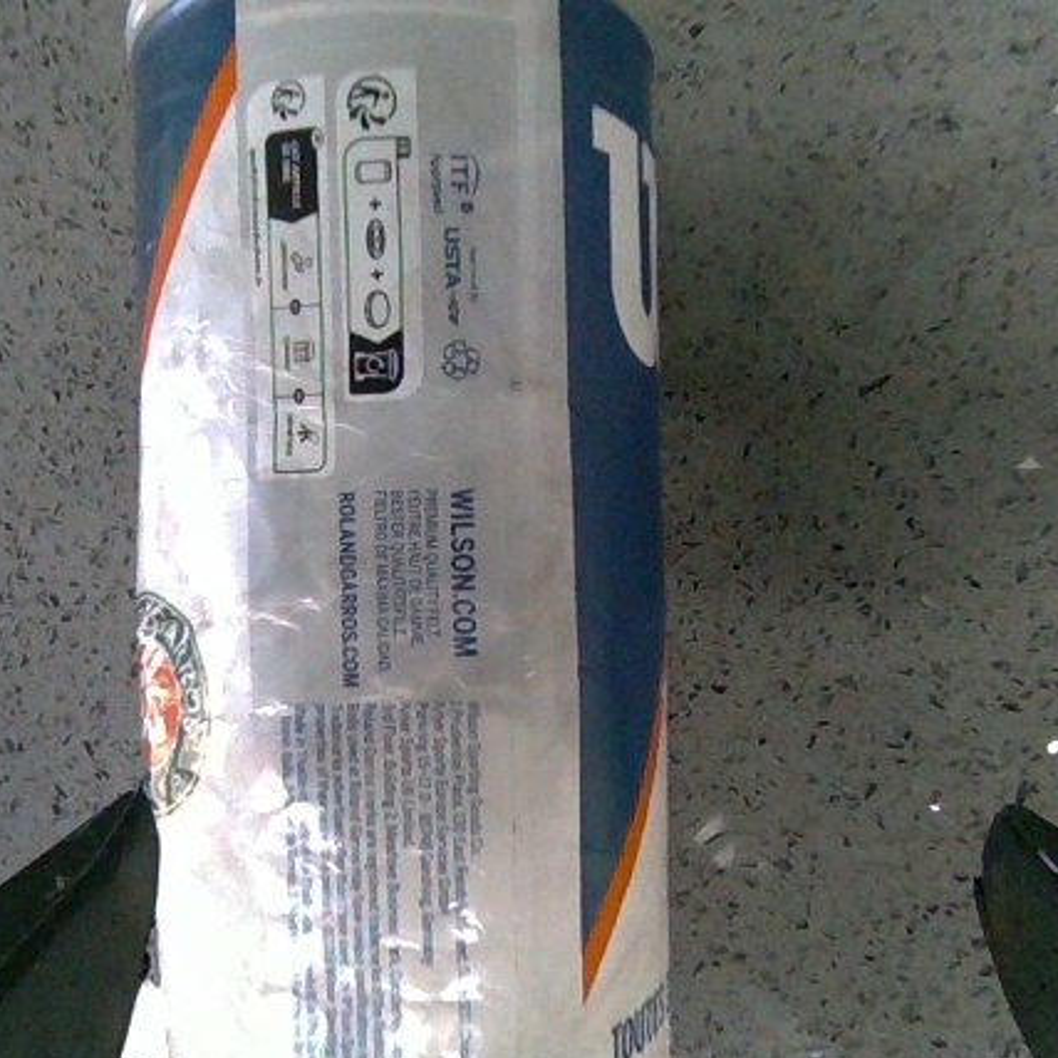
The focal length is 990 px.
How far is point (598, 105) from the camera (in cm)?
12.1
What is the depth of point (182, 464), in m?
0.12
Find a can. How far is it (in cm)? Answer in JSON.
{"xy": [405, 605], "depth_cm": 11.6}
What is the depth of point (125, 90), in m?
0.20
